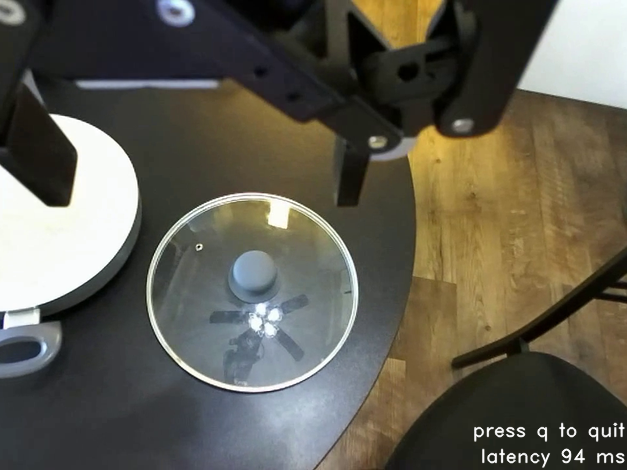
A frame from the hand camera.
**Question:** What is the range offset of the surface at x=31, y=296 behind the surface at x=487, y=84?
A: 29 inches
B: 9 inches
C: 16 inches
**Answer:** C

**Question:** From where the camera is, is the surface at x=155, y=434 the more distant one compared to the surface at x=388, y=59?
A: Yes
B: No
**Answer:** A

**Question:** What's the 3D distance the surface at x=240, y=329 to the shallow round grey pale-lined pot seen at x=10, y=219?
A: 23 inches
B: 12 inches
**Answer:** B

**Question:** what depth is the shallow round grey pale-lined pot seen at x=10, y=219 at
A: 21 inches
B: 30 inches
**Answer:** A

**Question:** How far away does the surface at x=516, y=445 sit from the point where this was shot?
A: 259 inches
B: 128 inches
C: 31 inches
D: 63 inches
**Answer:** C

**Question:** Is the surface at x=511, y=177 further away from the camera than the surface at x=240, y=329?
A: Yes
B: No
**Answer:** A

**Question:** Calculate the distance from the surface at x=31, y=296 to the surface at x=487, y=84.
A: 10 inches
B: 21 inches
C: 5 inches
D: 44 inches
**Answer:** B

